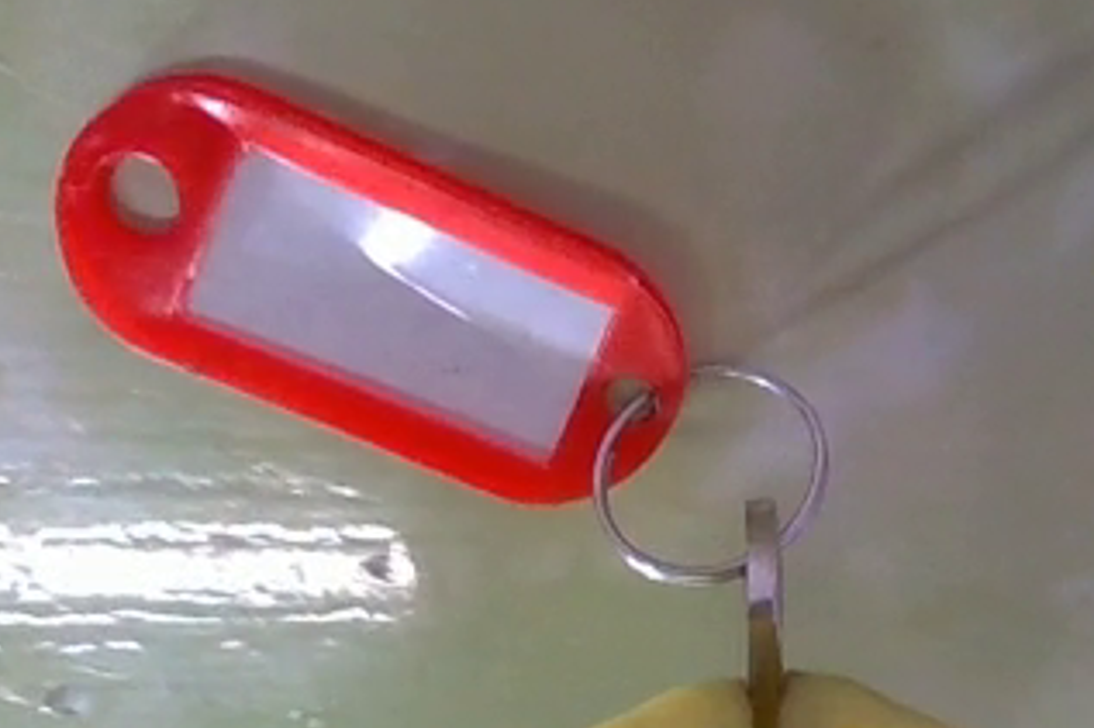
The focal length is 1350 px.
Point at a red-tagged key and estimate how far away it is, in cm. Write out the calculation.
Position in the image: (370, 291)
Endpoints: (63, 160), (675, 422)
Size in the image = sqrt((675 - 63)**2 + (422 - 160)**2) = 666 px
Real size ~ 5.0 cm
Depth = focal length * real size / size in the image = 1350 * 5.0 / 666 = 10.1 cm
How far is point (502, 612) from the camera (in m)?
0.108
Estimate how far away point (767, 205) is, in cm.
10.2
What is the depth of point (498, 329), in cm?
10.3
